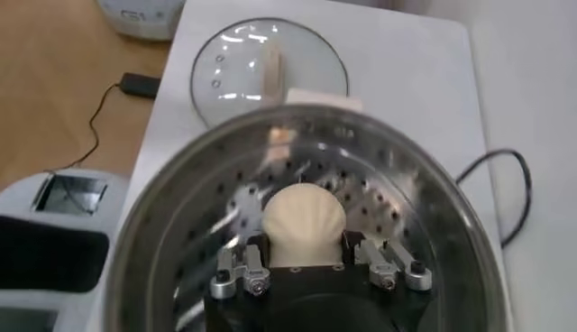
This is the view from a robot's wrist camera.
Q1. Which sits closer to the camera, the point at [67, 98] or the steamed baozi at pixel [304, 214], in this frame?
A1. Going with the steamed baozi at pixel [304, 214].

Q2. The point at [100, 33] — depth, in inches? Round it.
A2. Its depth is about 56 in.

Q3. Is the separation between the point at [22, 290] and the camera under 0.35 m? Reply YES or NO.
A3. NO

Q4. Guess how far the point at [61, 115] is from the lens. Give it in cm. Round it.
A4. Roughly 126 cm.

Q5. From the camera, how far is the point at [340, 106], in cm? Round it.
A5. Approximately 29 cm.

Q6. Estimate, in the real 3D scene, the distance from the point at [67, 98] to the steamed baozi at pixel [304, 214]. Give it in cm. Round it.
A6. Roughly 150 cm.

